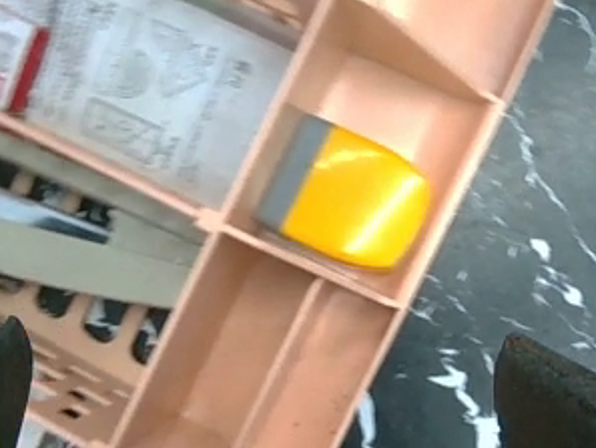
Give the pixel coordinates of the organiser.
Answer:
(241, 422)

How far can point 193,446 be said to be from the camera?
28.2cm

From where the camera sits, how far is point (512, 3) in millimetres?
316

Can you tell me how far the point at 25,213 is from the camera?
0.301m

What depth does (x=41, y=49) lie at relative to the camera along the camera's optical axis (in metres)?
0.321

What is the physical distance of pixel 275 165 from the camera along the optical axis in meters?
0.272

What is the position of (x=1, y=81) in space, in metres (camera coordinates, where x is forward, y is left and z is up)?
(0.314, 0.120, 0.058)

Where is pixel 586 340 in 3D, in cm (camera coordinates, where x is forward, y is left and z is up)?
(30.7, -11.1, -4.5)

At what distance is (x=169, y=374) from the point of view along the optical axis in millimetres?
262

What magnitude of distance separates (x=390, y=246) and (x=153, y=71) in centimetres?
12.4

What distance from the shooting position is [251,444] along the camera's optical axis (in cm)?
30.5

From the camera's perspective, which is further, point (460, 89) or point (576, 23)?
point (576, 23)

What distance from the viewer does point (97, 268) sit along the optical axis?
29.3 cm

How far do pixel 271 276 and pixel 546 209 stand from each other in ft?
0.364

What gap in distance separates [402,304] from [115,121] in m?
0.140

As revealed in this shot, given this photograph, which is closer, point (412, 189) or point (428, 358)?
point (412, 189)

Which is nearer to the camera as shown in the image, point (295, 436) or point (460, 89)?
point (460, 89)

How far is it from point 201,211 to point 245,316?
84mm
